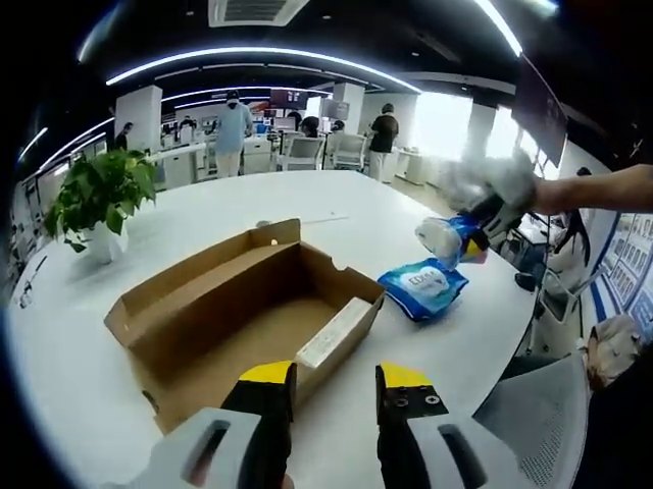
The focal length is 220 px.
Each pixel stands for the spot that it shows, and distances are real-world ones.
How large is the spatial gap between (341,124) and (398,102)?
2645 millimetres

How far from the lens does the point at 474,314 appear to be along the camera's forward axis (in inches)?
14.47

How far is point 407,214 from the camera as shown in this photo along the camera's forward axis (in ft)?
2.43

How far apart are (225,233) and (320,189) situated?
45.6cm

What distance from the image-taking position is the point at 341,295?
31.7 centimetres

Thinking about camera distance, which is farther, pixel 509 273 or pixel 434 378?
pixel 509 273

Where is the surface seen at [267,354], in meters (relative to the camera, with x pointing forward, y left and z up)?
(0.261, 0.092, -0.120)

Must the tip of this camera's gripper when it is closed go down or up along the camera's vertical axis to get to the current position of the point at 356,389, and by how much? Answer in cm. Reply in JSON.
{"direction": "down", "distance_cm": 10.8}

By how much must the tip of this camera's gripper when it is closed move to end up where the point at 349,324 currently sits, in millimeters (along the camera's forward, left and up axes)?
(122, -18, -20)

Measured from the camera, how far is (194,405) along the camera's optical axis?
0.18 metres

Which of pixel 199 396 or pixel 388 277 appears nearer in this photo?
pixel 199 396

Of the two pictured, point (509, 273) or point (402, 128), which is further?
point (402, 128)

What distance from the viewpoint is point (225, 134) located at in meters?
1.94

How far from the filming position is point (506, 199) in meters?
0.21

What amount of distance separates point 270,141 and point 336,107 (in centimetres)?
127.4

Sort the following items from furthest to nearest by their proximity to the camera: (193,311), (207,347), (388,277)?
(388,277), (207,347), (193,311)

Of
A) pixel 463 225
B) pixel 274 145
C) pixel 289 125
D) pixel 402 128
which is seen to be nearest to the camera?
pixel 463 225

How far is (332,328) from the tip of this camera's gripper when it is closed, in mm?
117

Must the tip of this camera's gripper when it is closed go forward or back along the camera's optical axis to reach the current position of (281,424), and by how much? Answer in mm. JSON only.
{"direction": "back", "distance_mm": 64}

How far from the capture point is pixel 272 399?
0.07 metres

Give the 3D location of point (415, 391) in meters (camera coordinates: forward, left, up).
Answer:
(0.075, -0.033, -0.054)

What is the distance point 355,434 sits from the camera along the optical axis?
0.19 metres

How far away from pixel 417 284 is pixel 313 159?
2366 millimetres

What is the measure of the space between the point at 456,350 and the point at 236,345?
1.119 ft

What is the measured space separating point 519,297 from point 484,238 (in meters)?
0.35

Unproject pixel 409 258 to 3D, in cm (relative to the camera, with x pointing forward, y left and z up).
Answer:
(50.2, -17.8, 1.6)

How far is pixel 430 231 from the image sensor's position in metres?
0.30
